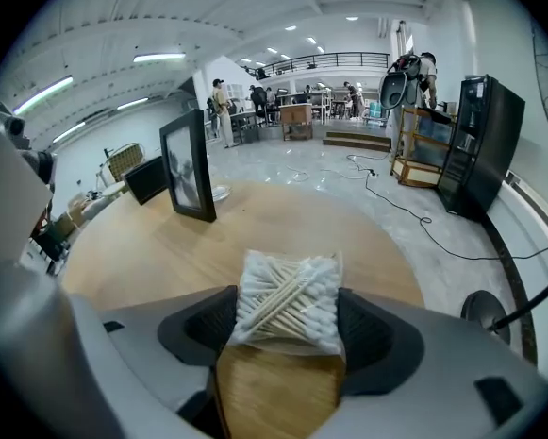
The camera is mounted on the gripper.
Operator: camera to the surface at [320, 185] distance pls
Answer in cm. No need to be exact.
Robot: Estimated at 118 cm.
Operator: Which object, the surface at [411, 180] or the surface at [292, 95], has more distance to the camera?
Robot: It would be the surface at [292, 95].
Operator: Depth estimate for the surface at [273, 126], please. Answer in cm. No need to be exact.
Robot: It's 353 cm away.
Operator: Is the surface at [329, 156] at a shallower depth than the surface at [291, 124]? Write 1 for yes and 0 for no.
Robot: 1
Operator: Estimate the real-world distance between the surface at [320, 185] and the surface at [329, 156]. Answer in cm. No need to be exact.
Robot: Roughly 95 cm.
